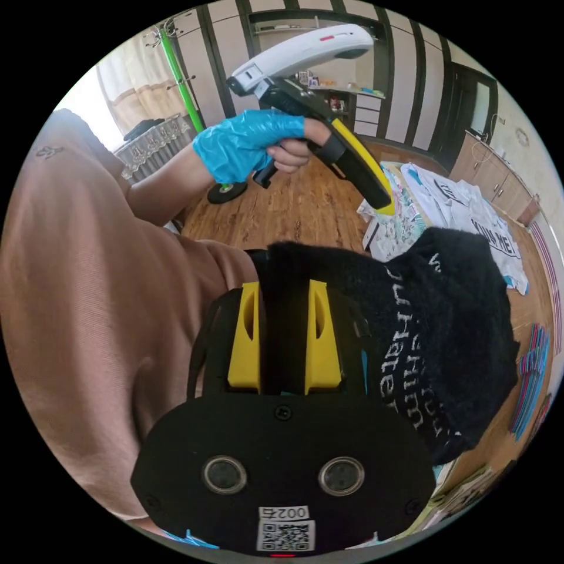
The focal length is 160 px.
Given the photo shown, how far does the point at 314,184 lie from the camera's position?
5.104ft

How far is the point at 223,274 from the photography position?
0.713 feet

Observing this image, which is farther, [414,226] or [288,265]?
[414,226]

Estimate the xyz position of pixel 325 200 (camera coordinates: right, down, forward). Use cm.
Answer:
(41.1, -80.6, 143.1)

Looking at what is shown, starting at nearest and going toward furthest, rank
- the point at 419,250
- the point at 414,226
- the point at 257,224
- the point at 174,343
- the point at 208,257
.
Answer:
the point at 174,343, the point at 208,257, the point at 419,250, the point at 414,226, the point at 257,224

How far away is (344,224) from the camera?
1278 millimetres

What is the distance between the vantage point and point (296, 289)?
0.714 ft

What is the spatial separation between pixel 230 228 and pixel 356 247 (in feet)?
3.538

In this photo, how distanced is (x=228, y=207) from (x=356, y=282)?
1659 millimetres

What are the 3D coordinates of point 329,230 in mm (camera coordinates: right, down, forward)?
(376, -432, 1261)

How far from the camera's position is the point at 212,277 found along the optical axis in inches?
7.63

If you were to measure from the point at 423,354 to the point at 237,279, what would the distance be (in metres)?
0.358

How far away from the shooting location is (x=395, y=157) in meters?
1.863

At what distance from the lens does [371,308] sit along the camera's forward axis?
0.713ft

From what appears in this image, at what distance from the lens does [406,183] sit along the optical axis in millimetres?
501

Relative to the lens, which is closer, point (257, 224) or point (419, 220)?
point (419, 220)

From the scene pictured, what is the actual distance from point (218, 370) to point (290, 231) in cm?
131.2

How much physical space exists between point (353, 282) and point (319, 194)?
155.1cm

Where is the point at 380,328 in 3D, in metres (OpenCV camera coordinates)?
(0.145, 0.066, 0.213)

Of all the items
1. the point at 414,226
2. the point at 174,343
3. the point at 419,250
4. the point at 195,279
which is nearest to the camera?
the point at 174,343

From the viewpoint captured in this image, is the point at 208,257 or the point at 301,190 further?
the point at 301,190

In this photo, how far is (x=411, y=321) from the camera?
23.1 cm

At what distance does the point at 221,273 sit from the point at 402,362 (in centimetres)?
32.4
